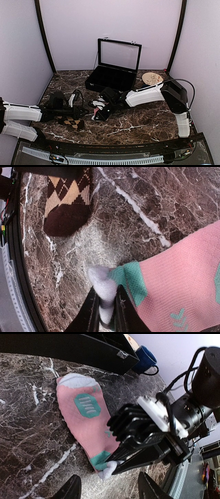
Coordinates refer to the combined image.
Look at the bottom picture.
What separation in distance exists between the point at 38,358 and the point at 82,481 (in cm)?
24.3

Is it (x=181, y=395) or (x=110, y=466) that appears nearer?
(x=110, y=466)

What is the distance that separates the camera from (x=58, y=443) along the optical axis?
163 millimetres

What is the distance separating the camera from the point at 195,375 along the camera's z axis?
115 mm

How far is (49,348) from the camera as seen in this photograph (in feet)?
0.621

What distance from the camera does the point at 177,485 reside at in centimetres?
30.4

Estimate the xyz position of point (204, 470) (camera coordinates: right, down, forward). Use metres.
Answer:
(0.660, 0.363, 0.558)

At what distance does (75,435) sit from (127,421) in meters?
0.117

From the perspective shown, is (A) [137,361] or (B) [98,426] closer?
(B) [98,426]

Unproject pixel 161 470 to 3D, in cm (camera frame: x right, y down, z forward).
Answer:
(15.0, 14.8, 28.3)

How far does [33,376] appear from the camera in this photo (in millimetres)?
175

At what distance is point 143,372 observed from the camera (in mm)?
419

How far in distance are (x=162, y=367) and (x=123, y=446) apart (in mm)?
765

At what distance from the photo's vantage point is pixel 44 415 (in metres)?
0.167

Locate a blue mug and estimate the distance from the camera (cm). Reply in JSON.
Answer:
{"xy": [144, 359], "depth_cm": 37.0}

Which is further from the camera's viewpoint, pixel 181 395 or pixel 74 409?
pixel 181 395

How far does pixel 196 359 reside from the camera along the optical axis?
0.508 m

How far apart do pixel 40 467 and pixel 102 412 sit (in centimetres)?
14.4
